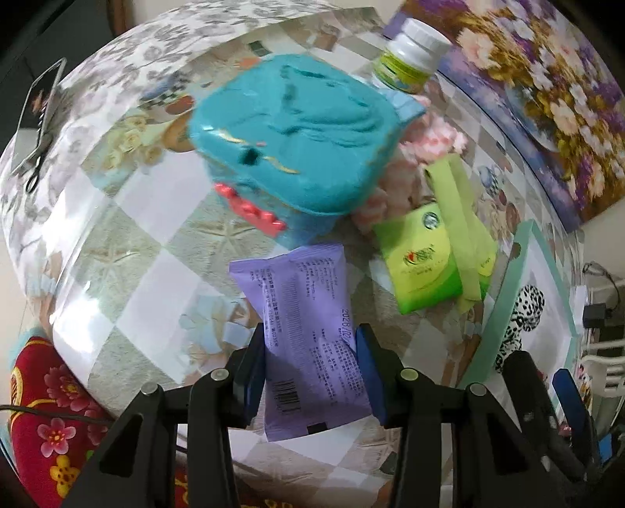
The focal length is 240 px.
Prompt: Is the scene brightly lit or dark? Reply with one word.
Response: Bright

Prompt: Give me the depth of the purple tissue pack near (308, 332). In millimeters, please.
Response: 110

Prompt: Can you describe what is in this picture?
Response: A black gripper is at a purple packet on a table with a patterned cloth, near a teal-lidded box, a green packet, a white-capped bottle and a flower picture.

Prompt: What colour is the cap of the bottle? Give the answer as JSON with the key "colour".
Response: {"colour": "white"}

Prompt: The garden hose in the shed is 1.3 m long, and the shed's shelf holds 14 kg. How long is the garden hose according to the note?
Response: The garden hose is 1.3 m long.

